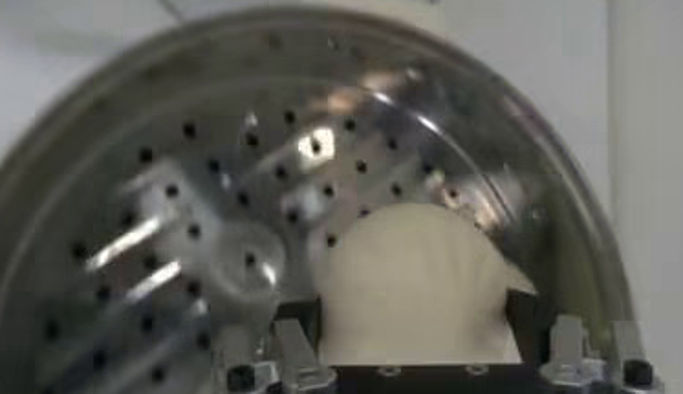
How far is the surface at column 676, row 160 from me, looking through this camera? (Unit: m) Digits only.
0.523
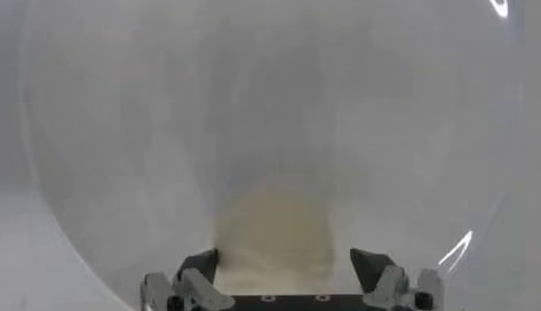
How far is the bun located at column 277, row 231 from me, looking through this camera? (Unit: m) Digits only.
0.240
